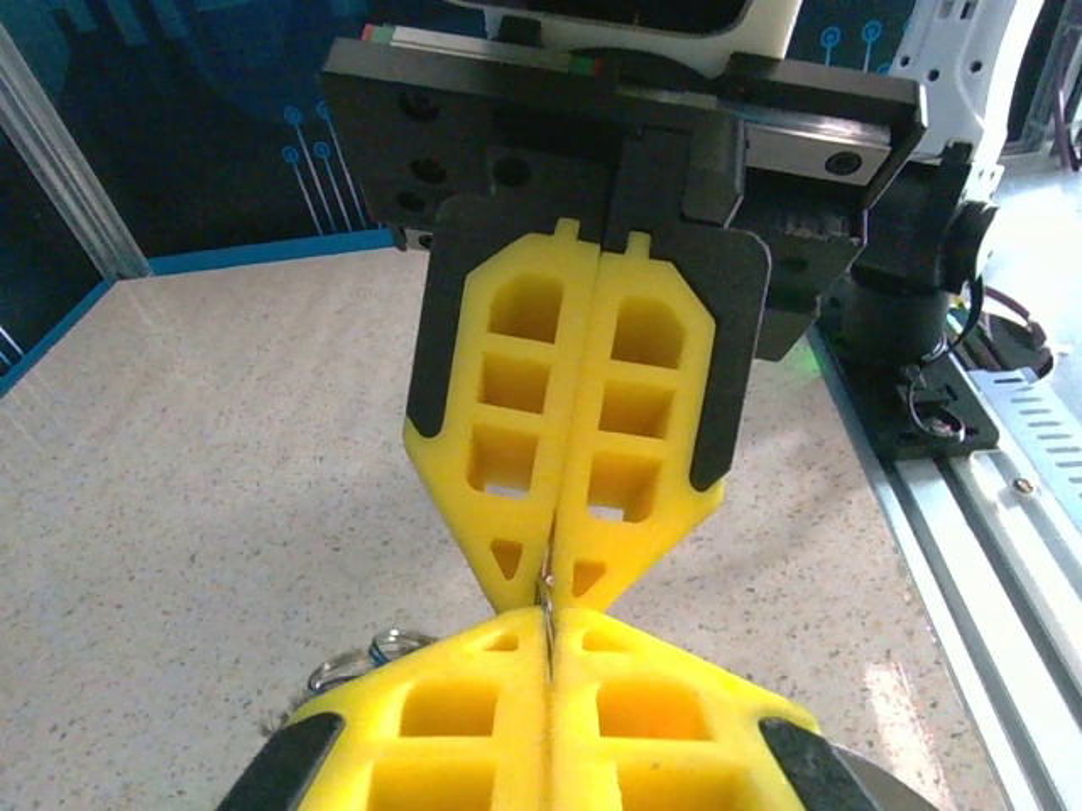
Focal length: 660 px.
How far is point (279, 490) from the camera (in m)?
0.450
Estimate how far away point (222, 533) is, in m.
0.429
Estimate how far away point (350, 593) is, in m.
0.378
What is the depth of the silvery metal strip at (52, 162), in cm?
67.3
